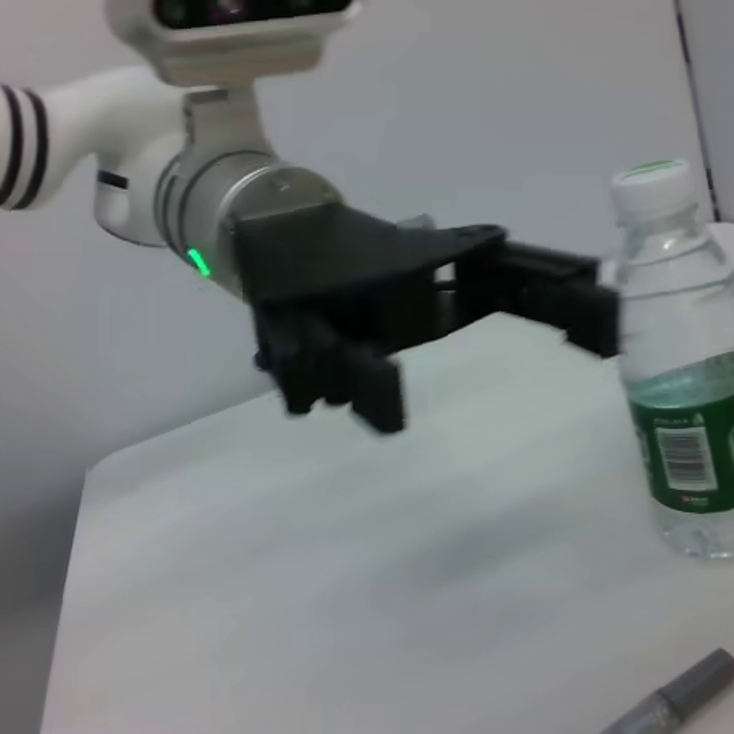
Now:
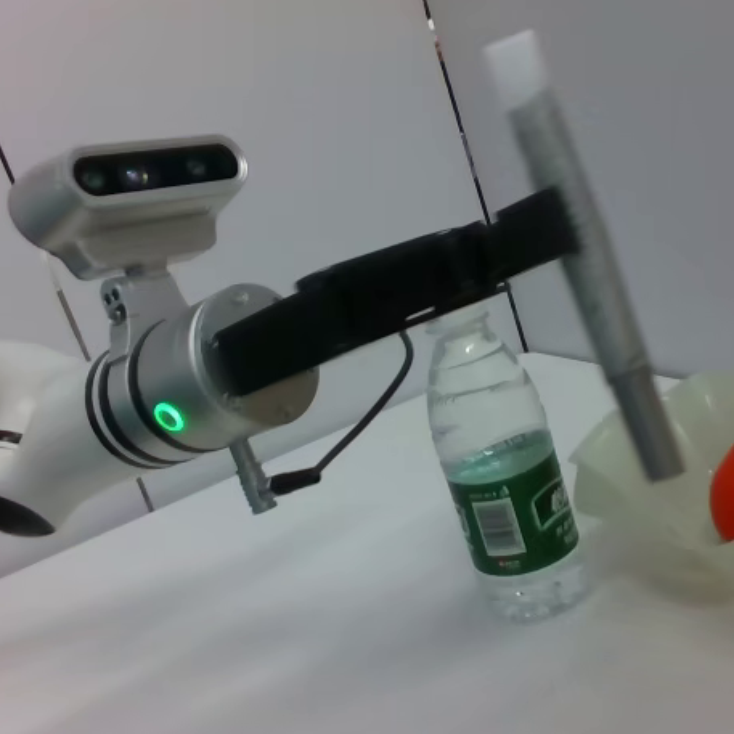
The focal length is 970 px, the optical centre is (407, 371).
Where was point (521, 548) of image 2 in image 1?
[711, 484]
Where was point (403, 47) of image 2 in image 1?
out of view
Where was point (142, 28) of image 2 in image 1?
out of view
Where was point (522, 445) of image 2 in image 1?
[726, 367]
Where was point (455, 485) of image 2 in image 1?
[636, 406]
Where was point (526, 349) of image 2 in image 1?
[717, 215]
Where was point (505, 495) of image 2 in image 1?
[698, 423]
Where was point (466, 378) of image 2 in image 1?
[661, 278]
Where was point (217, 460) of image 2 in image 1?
hidden
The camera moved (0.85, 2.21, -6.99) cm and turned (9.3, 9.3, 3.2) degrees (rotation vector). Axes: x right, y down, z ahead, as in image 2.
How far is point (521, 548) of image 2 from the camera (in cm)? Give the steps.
In image 1: (711, 484)
Lens distortion: small
Without the rotation = (711, 484) rotated by (-9.3, -9.3, -3.2) degrees = (562, 628)
Shift in y = 628 - 548 = 80 px
Pixels from centre = 628 - 371 = 257 px
Depth = (focal length × move down - pixels from centre × move ahead) / shift = (970 × 2.21 - 257 × (-6.99)) / 80 = (2143.7 - (-1796.43)) / 80 = 3940.13 / 80 = 49.3 cm
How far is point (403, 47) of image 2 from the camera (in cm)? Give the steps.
In image 1: out of view, so can't triangulate
Estimated depth ≈ 91.8 cm
